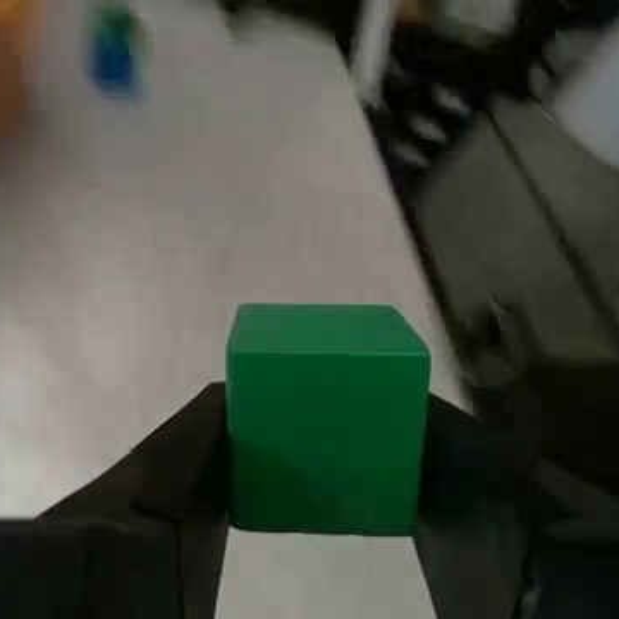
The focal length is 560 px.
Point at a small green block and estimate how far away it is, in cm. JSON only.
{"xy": [329, 361], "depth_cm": 7.9}
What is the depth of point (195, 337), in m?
0.321
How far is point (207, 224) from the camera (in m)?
0.377
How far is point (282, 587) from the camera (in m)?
0.260
